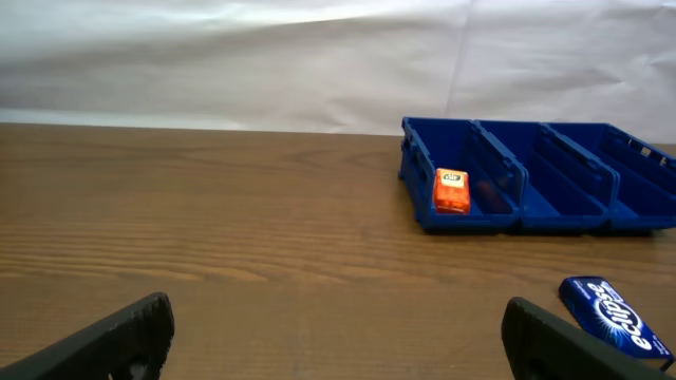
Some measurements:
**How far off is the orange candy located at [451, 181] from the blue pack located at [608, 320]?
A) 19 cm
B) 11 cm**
A)

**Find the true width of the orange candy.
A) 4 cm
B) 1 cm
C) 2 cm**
A)

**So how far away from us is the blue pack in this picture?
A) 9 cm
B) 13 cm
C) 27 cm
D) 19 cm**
C)

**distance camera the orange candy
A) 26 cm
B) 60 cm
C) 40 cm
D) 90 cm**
C)

